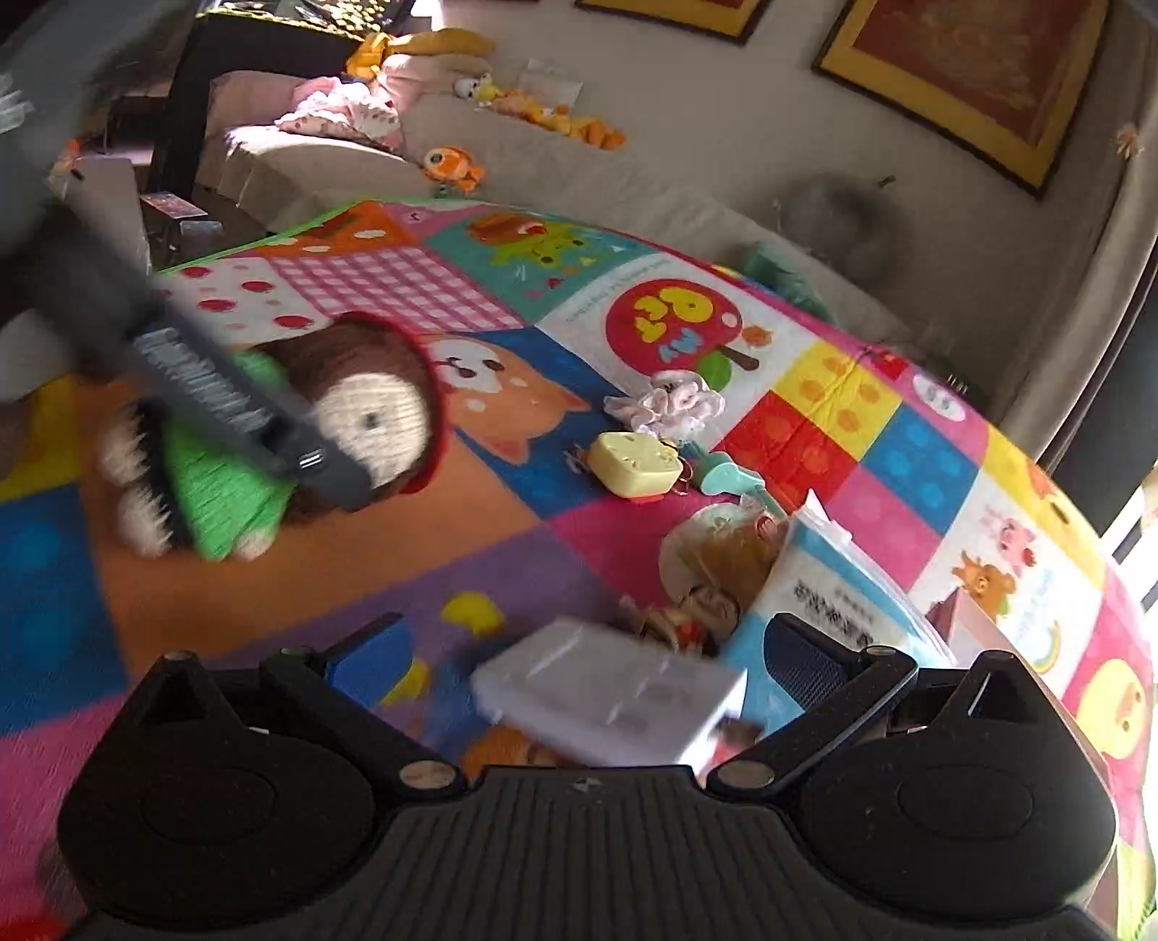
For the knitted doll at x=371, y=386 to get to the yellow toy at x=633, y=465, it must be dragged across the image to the right.
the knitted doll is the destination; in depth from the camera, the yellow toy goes closer
